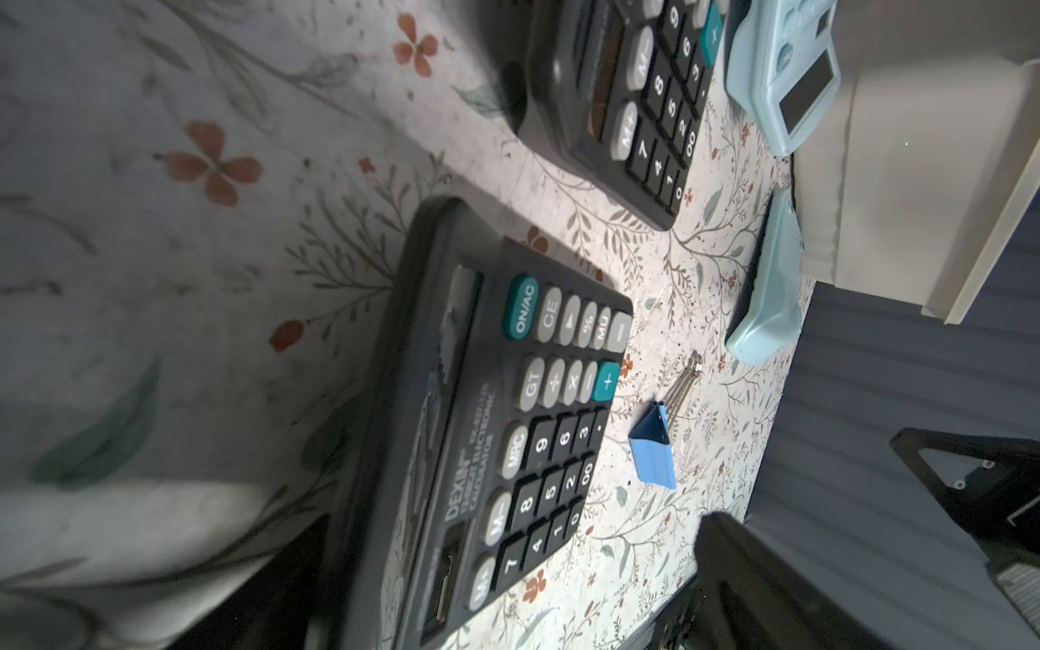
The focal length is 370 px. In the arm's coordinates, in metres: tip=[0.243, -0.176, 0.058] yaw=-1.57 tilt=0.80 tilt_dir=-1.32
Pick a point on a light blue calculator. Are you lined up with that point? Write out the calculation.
Light blue calculator: at (781, 73)
Spot straight below the gripper: (490, 506)
Error right in the image ~ 0.213 m
Error up in the image ~ 0.142 m
Image right, in the arm's axes = (cos(yaw), sin(yaw)) = (cos(-1.57), sin(-1.57)) = (0.001, -1.000)
Image up, in the arm's axes = (-sin(yaw), cos(yaw)) = (1.000, 0.001)
Move = error right * image right + error up * image up = 0.213 * (0.001, -1.000) + 0.142 * (1.000, 0.001) = (0.142, -0.213) m
Target = tip + move = (0.243, -0.176) + (0.142, -0.213) = (0.385, -0.389) m
Length of the move = sqrt(0.142**2 + (-0.213)**2) = 0.256 m
Lined up (within 0.02 m)? 0.256 >= 0.02, so no
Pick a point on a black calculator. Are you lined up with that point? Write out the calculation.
Black calculator: at (504, 335)
Spot straight below the gripper: (490, 506)
Error right in the image ~ 0.008 m
Error up in the image ~ 0.045 m
Image right, in the arm's axes = (cos(yaw), sin(yaw)) = (cos(-1.57), sin(-1.57)) = (0.001, -1.000)
Image up, in the arm's axes = (-sin(yaw), cos(yaw)) = (1.000, 0.001)
Move = error right * image right + error up * image up = 0.008 * (0.001, -1.000) + 0.045 * (1.000, 0.001) = (0.045, -0.008) m
Target = tip + move = (0.243, -0.176) + (0.045, -0.008) = (0.288, -0.184) m
Length of the move = sqrt(0.045**2 + (-0.008)**2) = 0.046 m
Lined up (within 0.02 m)? 0.046 >= 0.02, so no
